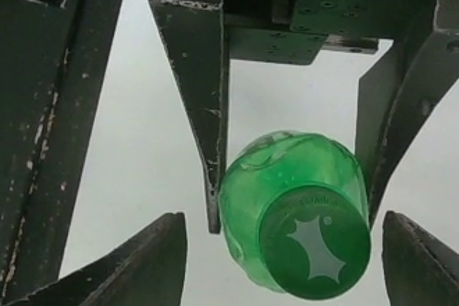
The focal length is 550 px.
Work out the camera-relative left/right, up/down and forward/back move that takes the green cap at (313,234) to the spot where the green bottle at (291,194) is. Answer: 0.6 cm left / 1.0 cm up / 0.9 cm forward
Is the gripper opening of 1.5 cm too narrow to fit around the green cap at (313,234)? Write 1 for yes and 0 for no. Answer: 1
